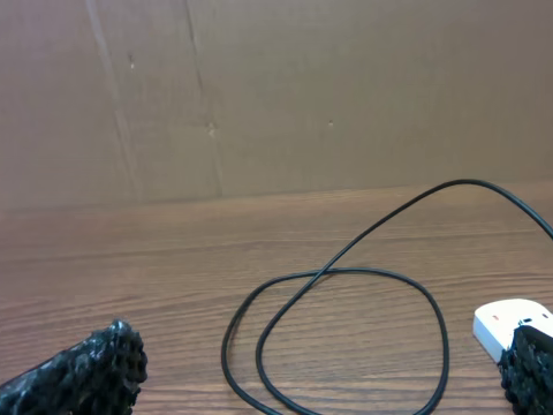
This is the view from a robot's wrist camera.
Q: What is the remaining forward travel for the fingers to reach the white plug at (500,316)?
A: The axial distance from the jaws to the white plug at (500,316) is 18.2 cm.
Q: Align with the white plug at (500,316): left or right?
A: The lateral correction needed for the white plug at (500,316) is to the right.
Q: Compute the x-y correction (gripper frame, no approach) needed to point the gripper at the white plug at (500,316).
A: The in-plane displacement from the gripper axis to the white plug at (500,316) amounts to 14.7 cm right and 14.9 cm down.
